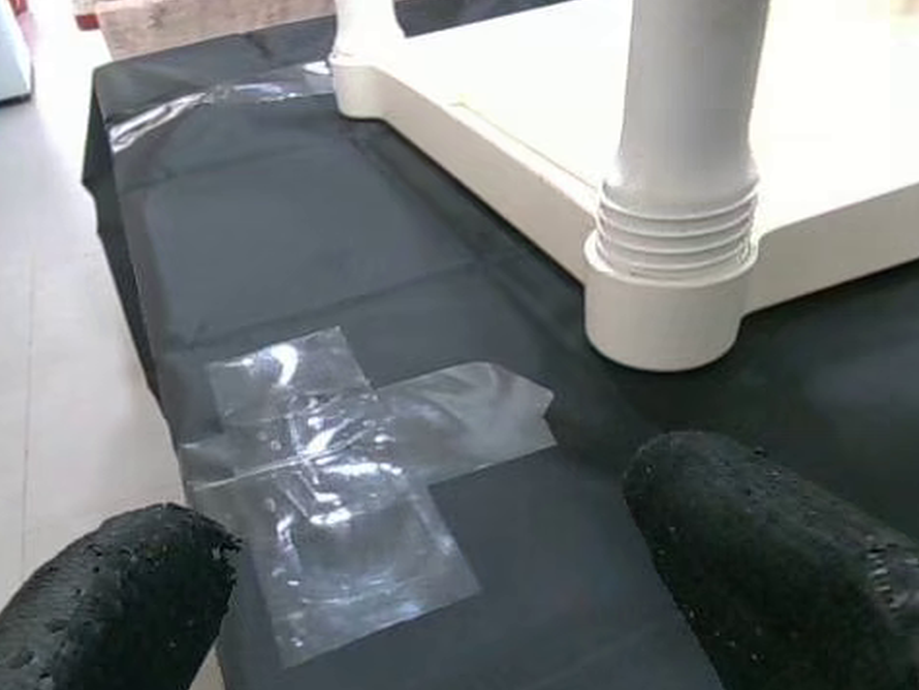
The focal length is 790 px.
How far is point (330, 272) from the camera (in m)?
0.357
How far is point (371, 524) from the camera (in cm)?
23.4
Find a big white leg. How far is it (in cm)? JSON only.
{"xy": [671, 250], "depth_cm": 24.9}
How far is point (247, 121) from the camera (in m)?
0.530
